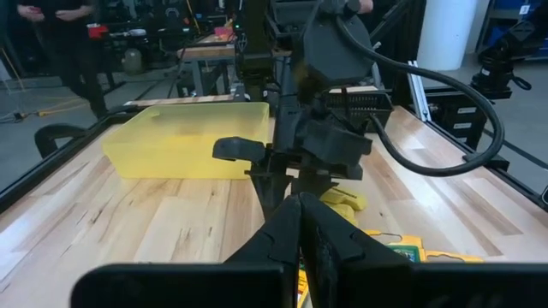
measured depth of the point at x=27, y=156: 242 centimeters
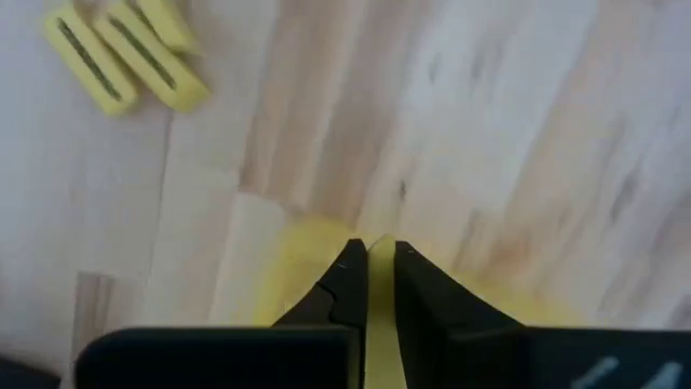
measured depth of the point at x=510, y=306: 26 centimeters
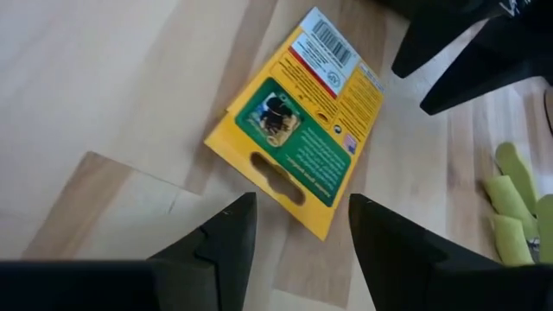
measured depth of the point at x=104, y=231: 9 centimeters
